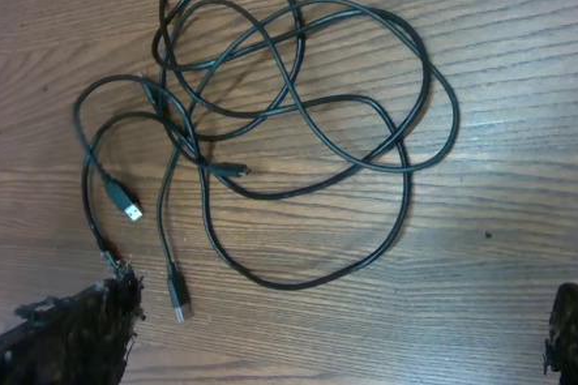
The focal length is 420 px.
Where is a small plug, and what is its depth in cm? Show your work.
Location: (120, 195)
Endpoints: (106, 182), (140, 216)
Size in the image = sqrt((140 - 106)**2 + (216 - 182)**2) = 48 px
Physical size ~ 4.4 cm
Depth = focal length * physical size / size in the image = 420 * 4.4 / 48 = 38.5 cm
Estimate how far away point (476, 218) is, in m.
0.28
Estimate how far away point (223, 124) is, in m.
0.35
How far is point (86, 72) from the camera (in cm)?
40.9
